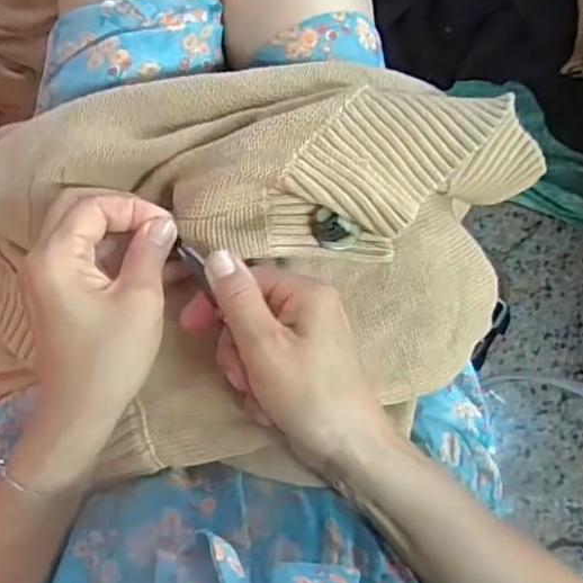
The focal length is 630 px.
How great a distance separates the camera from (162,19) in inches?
14.68

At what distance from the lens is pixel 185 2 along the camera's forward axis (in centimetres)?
37.8

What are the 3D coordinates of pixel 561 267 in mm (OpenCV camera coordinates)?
(347, -31, 826)

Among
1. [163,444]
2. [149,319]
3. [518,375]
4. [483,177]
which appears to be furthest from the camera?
[518,375]

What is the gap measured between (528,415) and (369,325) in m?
0.529

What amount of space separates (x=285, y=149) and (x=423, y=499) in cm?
18.9

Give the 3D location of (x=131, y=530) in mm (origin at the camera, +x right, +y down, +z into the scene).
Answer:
(-84, 125, 326)

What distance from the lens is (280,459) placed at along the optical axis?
342 mm

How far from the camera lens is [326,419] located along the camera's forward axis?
285mm

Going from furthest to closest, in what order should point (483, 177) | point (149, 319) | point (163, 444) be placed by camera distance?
point (483, 177), point (163, 444), point (149, 319)

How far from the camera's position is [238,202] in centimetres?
33.8

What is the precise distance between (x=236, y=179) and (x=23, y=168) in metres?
0.127

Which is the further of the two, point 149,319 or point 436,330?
point 436,330

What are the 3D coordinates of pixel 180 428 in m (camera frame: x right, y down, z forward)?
(-0.062, 0.076, 0.347)

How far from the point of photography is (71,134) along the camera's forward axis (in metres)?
0.348

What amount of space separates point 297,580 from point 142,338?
132 millimetres

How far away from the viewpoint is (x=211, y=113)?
360mm

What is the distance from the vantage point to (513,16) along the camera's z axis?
0.710 meters

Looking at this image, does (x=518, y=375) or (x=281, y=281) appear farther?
(x=518, y=375)

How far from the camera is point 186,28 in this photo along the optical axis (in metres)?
0.383

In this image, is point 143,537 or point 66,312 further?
point 143,537

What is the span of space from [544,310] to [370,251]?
0.539 meters

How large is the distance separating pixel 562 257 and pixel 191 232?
0.635m
